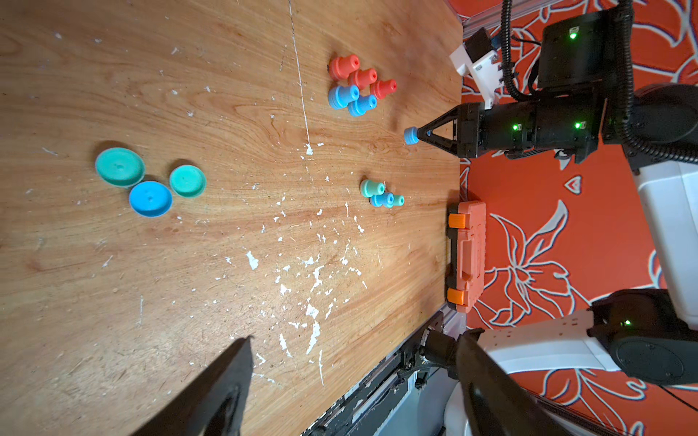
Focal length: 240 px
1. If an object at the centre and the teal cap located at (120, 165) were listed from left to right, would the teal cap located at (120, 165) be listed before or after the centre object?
Before.
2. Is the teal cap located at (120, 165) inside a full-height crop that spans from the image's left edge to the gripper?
Yes.
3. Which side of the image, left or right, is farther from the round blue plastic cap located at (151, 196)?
Right.
